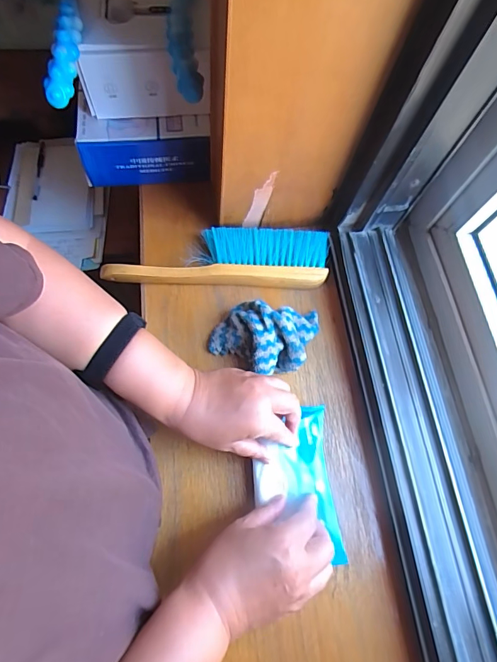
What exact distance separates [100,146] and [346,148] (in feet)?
1.047

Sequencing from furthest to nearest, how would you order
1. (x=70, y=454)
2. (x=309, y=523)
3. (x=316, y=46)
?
(x=309, y=523) → (x=316, y=46) → (x=70, y=454)

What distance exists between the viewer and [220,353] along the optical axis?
535mm

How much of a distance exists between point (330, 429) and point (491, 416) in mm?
219

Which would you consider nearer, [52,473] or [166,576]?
[52,473]

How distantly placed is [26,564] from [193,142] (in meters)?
0.501

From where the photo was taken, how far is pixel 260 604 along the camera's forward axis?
14.53 inches

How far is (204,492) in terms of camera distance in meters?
0.491

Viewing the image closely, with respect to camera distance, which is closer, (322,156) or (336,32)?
(336,32)

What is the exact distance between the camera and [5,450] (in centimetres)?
23.1

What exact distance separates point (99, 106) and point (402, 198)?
1.359 ft

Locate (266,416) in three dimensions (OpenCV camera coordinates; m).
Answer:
(0.017, 0.080, 0.414)

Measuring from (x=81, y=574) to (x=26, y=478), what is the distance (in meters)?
0.095

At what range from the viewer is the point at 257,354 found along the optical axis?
48.9cm

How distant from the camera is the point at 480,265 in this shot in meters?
0.553

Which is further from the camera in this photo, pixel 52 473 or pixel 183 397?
pixel 183 397

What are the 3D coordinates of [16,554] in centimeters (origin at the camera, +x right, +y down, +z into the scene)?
(-12.5, 11.8, 23.0)

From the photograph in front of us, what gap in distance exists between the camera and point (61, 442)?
28.9 centimetres

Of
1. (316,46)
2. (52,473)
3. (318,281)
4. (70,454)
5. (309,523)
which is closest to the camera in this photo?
(52,473)

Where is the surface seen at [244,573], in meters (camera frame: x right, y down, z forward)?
(-0.004, 0.201, 0.370)

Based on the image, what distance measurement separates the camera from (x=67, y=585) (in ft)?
0.911

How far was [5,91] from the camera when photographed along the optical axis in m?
0.796

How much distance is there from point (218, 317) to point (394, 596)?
0.365 m
